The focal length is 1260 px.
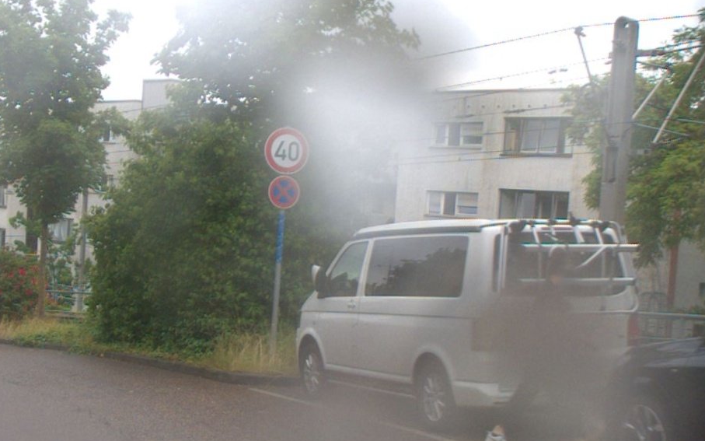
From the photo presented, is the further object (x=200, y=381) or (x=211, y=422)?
(x=200, y=381)

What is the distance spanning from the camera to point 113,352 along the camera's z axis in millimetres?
20935

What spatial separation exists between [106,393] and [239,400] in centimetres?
194

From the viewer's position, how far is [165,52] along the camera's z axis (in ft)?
57.5

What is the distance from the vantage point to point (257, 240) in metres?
17.8

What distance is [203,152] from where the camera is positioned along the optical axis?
1776cm

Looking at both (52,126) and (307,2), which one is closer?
(307,2)

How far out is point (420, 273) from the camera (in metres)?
12.6

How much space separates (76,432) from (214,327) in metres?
6.17

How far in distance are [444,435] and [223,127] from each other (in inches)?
297

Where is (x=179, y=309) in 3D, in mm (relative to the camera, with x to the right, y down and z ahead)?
(-2838, 1384, 20373)

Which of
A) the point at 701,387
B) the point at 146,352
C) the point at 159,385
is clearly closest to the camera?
the point at 701,387

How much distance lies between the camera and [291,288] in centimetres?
1776

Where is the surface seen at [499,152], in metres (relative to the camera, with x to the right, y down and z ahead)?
(5.81, -2.57, 50.90)

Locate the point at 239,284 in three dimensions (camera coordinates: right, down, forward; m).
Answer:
(-1.61, 0.87, 17.92)

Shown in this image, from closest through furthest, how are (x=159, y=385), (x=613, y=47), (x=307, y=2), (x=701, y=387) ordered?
(x=701, y=387) < (x=159, y=385) < (x=307, y=2) < (x=613, y=47)

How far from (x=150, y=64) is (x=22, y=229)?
63131mm

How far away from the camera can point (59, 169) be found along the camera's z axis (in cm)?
2460

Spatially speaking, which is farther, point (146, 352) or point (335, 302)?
point (146, 352)

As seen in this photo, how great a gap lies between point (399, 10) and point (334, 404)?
618 cm

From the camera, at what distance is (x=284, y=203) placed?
16908mm

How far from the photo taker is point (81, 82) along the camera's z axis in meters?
24.9

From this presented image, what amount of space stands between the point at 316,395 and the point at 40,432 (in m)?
3.80
